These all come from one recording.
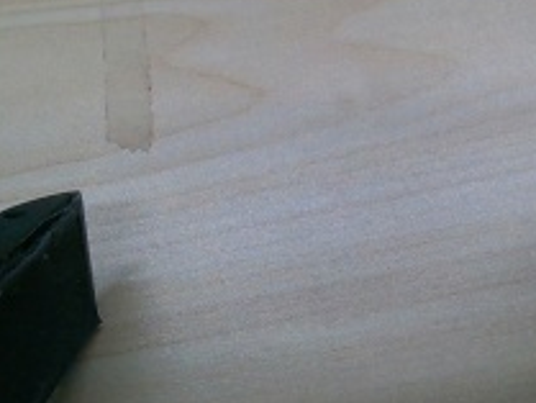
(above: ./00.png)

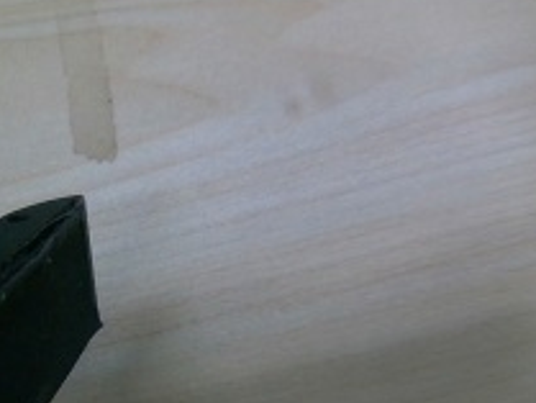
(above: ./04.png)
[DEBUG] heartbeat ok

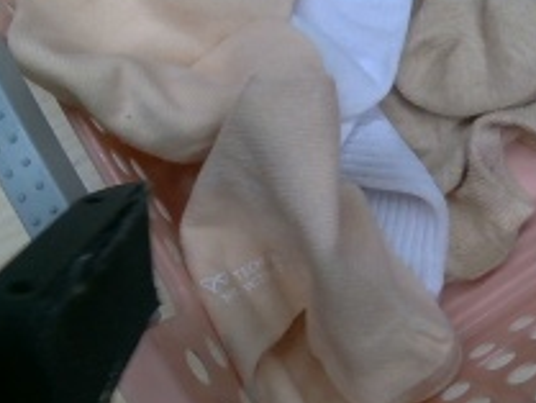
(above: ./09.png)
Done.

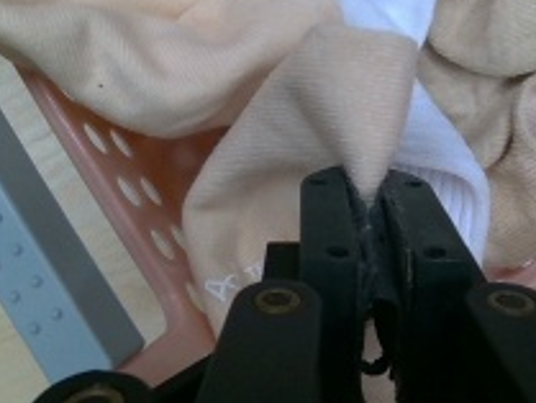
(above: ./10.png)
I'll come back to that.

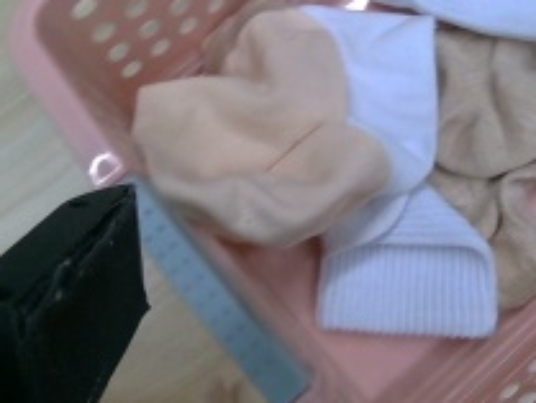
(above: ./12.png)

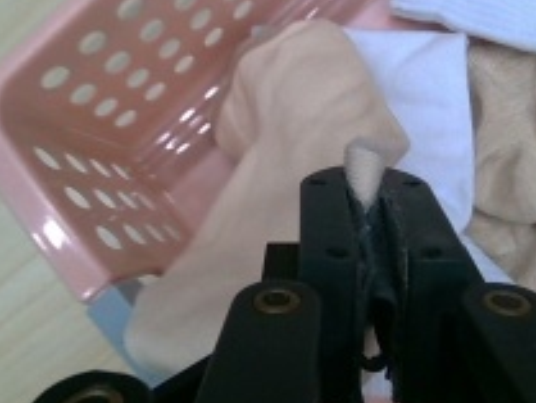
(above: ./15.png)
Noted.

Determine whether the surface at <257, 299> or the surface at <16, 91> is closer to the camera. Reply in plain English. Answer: It's the surface at <257, 299>.
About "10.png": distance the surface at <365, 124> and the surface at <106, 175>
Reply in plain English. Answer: Close to 0.060m.
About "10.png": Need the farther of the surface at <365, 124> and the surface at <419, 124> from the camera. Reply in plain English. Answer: It's the surface at <419, 124>.
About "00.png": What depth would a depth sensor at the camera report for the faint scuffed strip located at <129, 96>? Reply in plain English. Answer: Looks like 0.119m.
